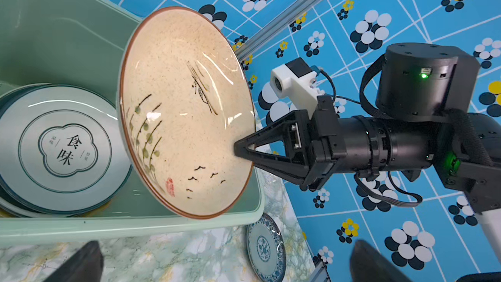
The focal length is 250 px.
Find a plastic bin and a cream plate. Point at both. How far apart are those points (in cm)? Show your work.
Plastic bin: at (49, 32), depth ≈ 31.9 cm
Cream plate: at (185, 100), depth ≈ 24.9 cm
Gap across the image ≈ 19.9 cm
Depth gap = 31.9 − 24.9 = 7.0 cm
Distance = √(gap across the image² + depth gap²) = √(19.9² + 7.0²) = 21.1 cm
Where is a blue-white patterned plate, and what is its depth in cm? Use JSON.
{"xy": [266, 245], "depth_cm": 65.3}
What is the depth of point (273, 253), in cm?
66.1
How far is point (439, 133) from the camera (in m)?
0.247
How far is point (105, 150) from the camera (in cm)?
40.1
